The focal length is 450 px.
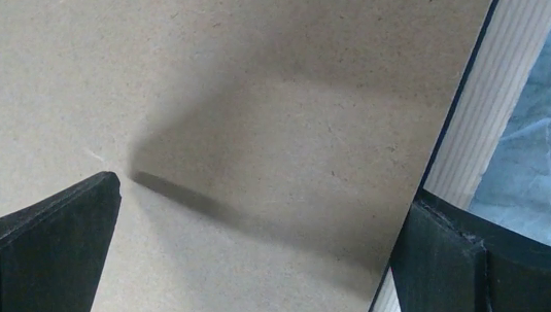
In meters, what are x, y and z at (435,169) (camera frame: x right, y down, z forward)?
(0.043, 0.003, 0.122)

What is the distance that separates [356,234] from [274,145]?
0.04 meters

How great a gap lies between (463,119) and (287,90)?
0.154ft

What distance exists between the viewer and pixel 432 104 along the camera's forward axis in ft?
0.37

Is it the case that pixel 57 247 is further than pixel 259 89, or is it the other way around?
pixel 259 89

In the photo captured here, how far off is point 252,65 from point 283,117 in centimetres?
1.8

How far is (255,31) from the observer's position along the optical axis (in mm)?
124

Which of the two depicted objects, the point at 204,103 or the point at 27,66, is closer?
the point at 204,103

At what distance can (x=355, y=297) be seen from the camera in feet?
0.47

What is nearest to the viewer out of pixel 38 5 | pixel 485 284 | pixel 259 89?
pixel 485 284

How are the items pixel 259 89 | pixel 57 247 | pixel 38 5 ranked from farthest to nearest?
pixel 38 5 → pixel 259 89 → pixel 57 247

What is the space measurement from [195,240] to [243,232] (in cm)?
2.1

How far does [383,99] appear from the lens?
4.60 inches

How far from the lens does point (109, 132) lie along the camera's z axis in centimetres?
16.0

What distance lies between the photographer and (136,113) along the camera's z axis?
15.2 centimetres

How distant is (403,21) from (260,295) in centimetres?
10.3

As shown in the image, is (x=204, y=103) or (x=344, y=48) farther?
(x=204, y=103)

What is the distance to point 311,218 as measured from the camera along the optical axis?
0.14 metres

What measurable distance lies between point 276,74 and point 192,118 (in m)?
0.03

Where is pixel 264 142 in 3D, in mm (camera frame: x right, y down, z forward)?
(-4, -4, 136)

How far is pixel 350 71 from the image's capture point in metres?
0.12

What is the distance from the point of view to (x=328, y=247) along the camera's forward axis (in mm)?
141

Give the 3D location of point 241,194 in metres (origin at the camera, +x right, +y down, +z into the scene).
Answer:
(-0.011, 0.012, 0.146)
